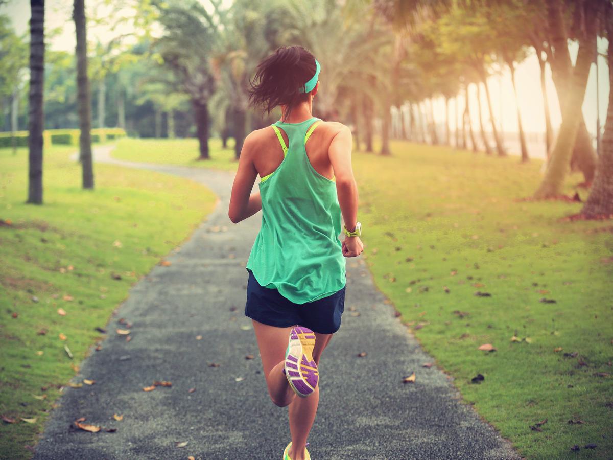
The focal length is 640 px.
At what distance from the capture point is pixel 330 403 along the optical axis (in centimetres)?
472

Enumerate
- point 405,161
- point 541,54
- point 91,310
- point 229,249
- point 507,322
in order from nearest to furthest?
point 507,322 → point 91,310 → point 229,249 → point 541,54 → point 405,161

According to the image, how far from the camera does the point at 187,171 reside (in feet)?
102

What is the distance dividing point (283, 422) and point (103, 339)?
2.86 m

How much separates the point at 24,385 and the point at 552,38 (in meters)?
13.7

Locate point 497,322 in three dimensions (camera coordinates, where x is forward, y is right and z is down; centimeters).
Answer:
(638, 191, 93)

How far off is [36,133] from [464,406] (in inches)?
465

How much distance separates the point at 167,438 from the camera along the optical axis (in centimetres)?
419

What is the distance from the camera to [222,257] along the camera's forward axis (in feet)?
36.0

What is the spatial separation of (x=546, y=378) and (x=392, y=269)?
200 inches

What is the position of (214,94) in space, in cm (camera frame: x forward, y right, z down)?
(3691, -530, -784)

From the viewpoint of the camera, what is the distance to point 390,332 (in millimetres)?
6562

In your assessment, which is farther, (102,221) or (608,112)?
(102,221)

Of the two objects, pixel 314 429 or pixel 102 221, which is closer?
pixel 314 429

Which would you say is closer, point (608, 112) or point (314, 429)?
point (314, 429)

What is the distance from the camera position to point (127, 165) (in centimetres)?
3338

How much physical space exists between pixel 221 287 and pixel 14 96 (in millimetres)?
39659

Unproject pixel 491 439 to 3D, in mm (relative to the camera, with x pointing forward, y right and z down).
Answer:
(3904, 1133, 1280)

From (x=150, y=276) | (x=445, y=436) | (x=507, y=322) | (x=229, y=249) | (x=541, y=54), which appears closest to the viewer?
(x=445, y=436)

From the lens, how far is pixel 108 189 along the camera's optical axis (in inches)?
746

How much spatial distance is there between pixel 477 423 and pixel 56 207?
12.1 metres

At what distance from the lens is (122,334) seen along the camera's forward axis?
6.71 metres

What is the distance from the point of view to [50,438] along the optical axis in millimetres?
4207
